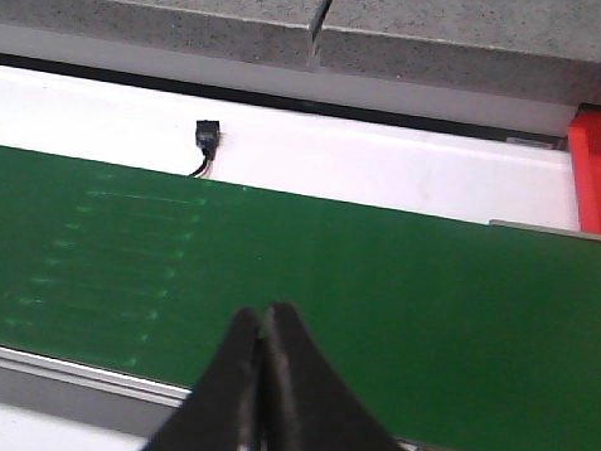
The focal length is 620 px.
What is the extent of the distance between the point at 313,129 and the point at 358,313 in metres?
0.253

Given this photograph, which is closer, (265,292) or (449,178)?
(265,292)

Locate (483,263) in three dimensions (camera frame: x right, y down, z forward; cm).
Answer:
(10.6, 2.2, 37.4)

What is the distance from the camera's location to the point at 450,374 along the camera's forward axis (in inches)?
12.85

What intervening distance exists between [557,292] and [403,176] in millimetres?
186

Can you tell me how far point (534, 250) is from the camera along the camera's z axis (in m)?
0.382

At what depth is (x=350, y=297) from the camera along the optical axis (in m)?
0.355

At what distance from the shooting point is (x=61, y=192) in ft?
1.322

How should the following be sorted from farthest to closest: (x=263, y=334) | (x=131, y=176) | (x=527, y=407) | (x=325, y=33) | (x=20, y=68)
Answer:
(x=20, y=68), (x=325, y=33), (x=131, y=176), (x=527, y=407), (x=263, y=334)

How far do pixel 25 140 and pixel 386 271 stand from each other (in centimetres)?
35.9

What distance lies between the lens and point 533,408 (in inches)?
12.45

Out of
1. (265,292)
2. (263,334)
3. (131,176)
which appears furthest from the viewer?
(131,176)

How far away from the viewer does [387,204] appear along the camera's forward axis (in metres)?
0.500

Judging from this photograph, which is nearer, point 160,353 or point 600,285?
point 160,353

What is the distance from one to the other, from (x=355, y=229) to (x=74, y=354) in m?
0.177

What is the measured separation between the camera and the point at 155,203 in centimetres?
39.8

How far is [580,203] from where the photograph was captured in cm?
46.4

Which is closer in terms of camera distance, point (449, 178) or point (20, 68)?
point (449, 178)

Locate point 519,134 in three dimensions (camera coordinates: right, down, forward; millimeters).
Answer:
(191, -80, 555)

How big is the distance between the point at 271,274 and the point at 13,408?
17.8cm

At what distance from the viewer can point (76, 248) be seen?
14.64 inches

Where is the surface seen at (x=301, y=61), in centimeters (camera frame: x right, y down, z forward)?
(0.1, -14.1, 52.7)

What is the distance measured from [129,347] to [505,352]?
0.646ft
